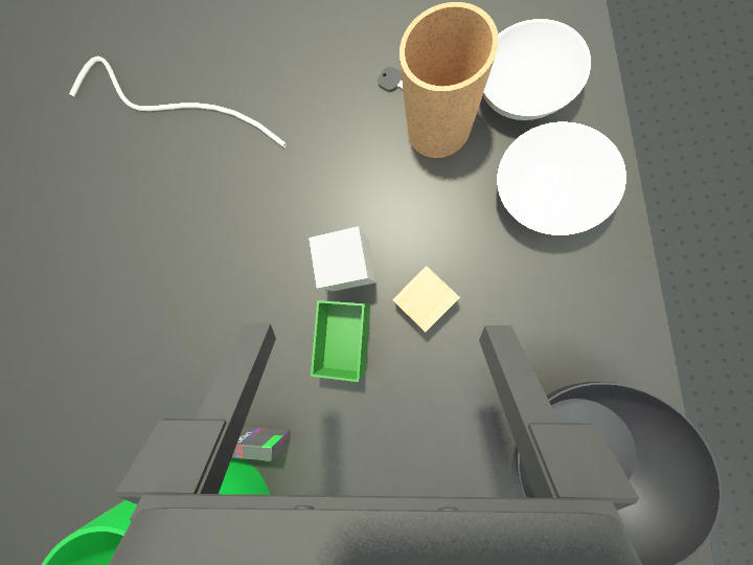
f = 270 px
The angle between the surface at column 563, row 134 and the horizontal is 50°.
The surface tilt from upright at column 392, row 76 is 90°.
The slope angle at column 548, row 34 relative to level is 67°.
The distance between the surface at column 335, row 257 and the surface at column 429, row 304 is 94mm.
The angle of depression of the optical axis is 79°.
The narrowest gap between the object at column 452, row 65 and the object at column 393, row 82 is 12mm.
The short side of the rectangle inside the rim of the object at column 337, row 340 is 41mm.
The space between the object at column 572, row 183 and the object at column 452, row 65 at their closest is 39mm.
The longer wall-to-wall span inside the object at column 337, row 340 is 66mm.
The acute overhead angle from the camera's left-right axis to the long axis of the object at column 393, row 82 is 37°.
